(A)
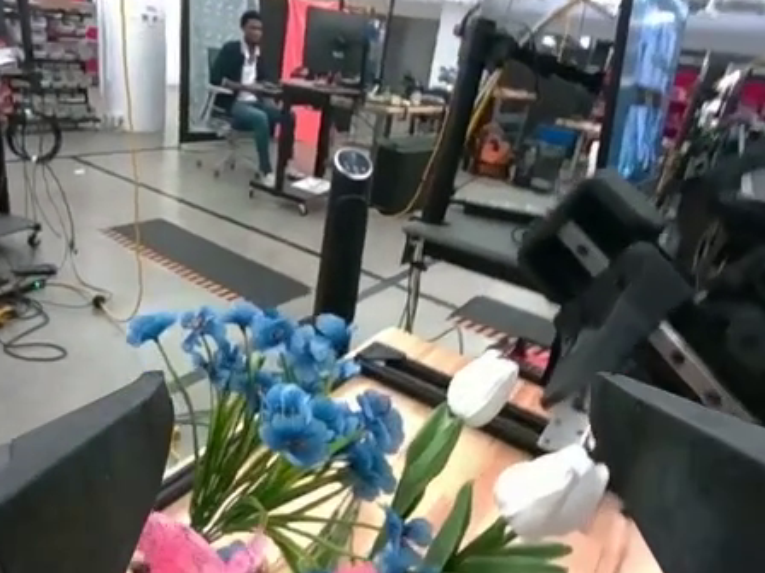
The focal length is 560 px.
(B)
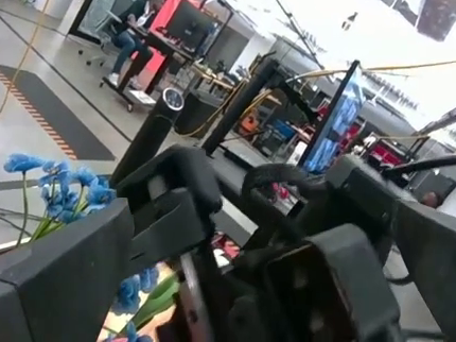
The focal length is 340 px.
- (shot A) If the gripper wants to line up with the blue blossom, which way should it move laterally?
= left
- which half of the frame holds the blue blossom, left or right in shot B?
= left
